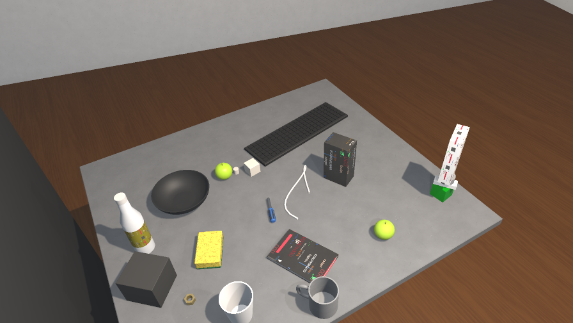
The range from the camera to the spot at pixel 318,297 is 106.4 cm.
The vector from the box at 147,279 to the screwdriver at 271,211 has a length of 42.0 cm.
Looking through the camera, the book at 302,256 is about 114.8 cm away.
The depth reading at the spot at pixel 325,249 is 116.2 cm.
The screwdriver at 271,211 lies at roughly 127.1 cm from the camera.
